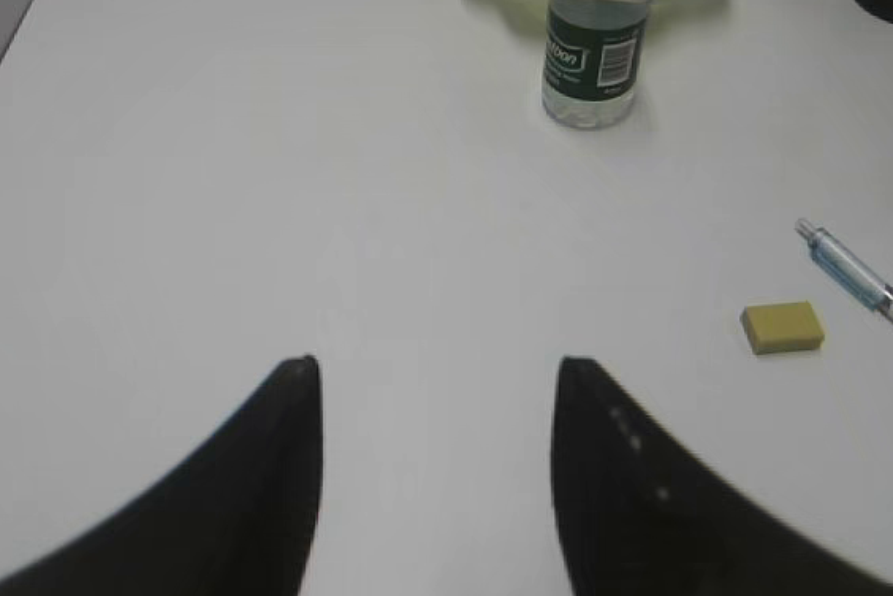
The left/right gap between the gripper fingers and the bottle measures 9.5 centimetres to the right.
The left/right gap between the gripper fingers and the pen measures 22.1 centimetres to the right.
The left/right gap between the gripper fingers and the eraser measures 17.3 centimetres to the right.
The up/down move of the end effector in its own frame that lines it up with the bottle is 1.1 centimetres up.
